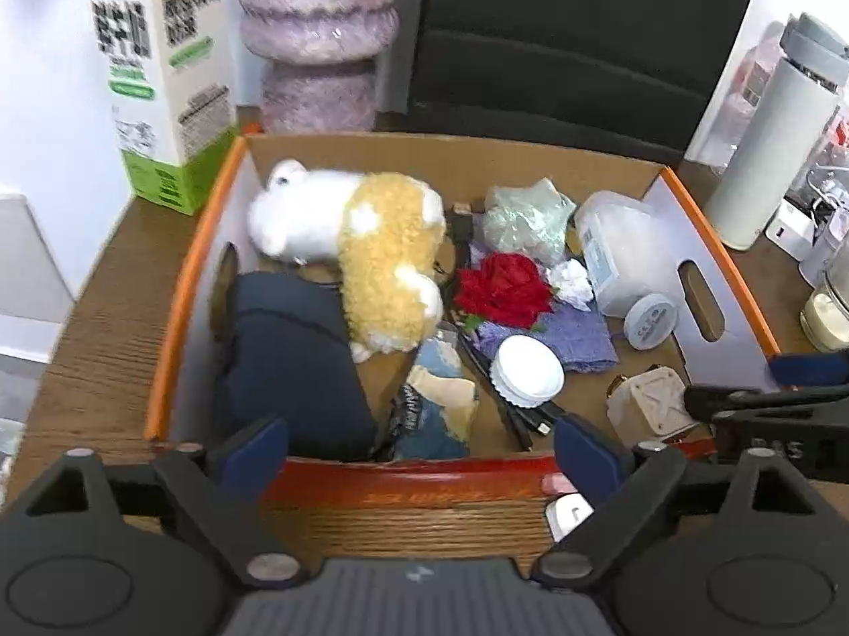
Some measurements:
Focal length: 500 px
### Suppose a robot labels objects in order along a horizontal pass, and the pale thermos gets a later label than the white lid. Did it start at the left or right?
left

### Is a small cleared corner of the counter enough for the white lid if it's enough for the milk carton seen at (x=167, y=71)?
yes

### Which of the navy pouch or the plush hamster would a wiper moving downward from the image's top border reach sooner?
the plush hamster

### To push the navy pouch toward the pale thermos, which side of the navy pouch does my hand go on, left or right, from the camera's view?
left

